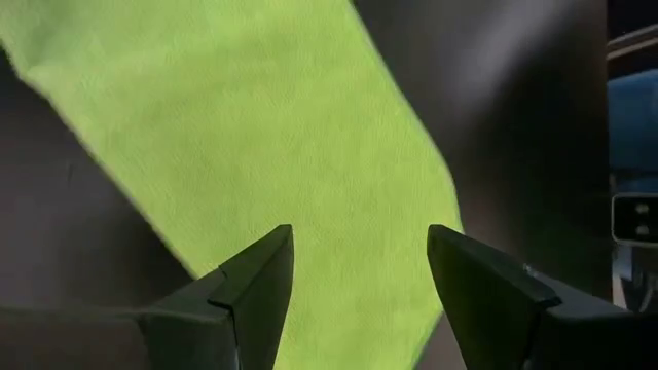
### Less than 4 in from the camera: is that where the point at (156, 94) is? Answer yes or no.
no

### What's the extra depth of the point at (434, 60) beyond the point at (3, 207), in inches? Use a full sentence.
Seen from the camera, the point at (434, 60) lies further off than the point at (3, 207) by about 3.5 in.

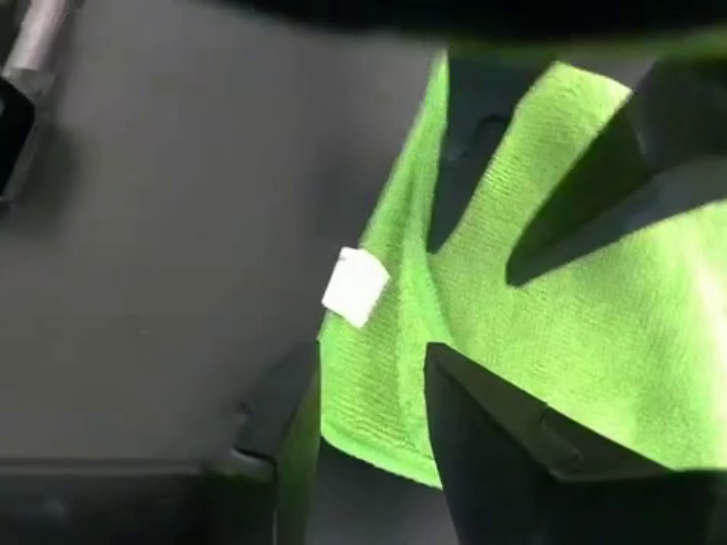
### Less than 3 in from the camera: is that where the point at (362, 308) is? Answer yes or no.
no

### What's the extra depth of the point at (482, 295) beyond the point at (520, 503), in inches? Use a full sentence.
Seen from the camera, the point at (482, 295) lies further off than the point at (520, 503) by about 3.9 in.

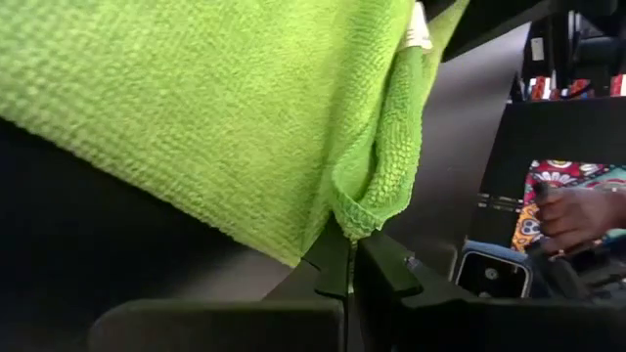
### Less than 3.8 in from the camera: is that where the point at (414, 259) is? Answer yes or no.
yes

### What's the extra depth of the point at (506, 264) beyond the point at (124, 199), in inches? Use a full sentence.
Seen from the camera, the point at (506, 264) lies further off than the point at (124, 199) by about 6.2 in.

